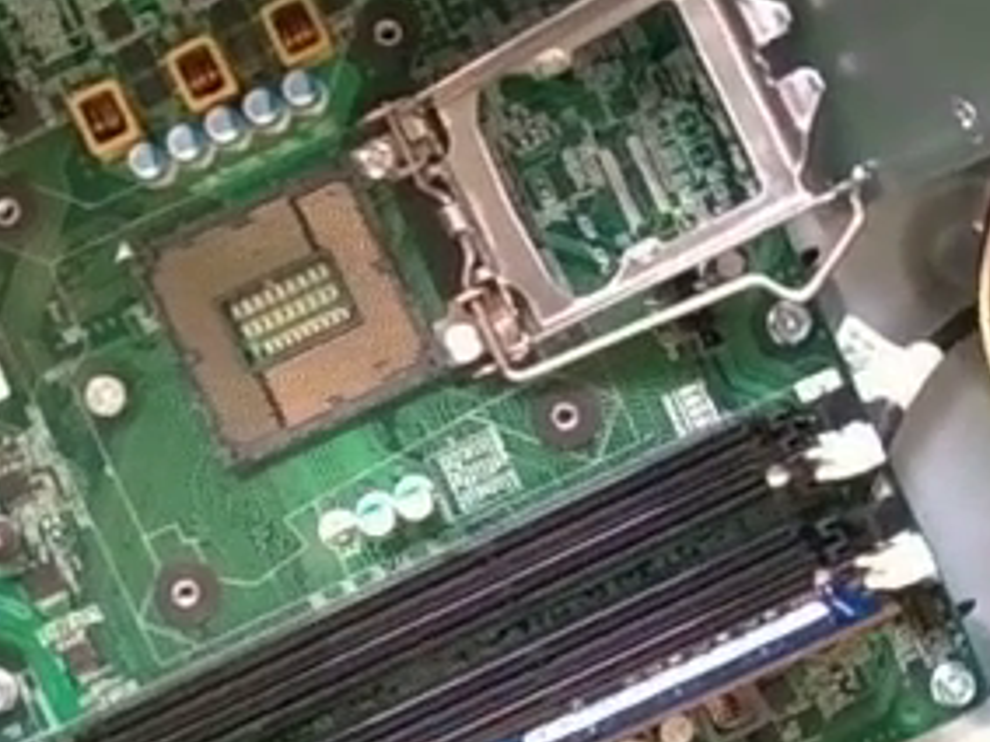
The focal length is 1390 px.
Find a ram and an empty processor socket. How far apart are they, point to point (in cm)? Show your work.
Ram: at (522, 740), depth ≈ 22.5 cm
Empty processor socket: at (302, 309), depth ≈ 24.5 cm
Difference in the image plane ≈ 8.1 cm
Depth difference = 24.5 - 22.5 = 2.0 cm
Distance = √(difference in the image plane² + depth difference²) = √(8.1² + 2.0²) = 8.3 cm
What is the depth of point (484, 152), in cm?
23.7
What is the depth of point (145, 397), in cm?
24.7
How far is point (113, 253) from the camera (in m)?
0.245
